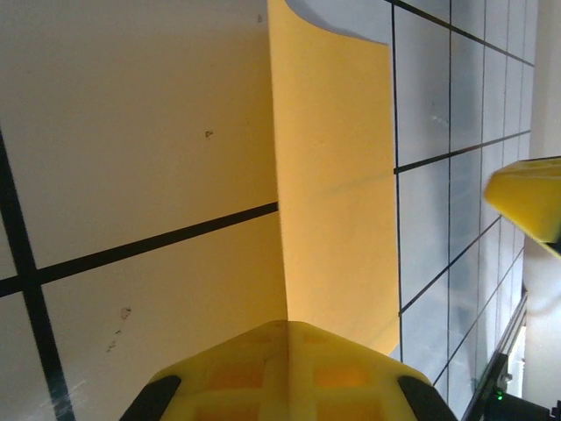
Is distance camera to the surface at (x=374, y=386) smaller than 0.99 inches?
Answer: no
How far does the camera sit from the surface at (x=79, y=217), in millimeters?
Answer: 91 millimeters
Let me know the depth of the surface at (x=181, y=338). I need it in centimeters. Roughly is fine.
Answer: 12 centimeters
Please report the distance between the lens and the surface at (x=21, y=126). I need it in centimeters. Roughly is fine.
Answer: 8 centimeters
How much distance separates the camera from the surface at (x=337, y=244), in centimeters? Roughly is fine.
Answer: 18 centimeters
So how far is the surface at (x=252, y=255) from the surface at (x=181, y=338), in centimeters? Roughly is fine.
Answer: 4 centimeters
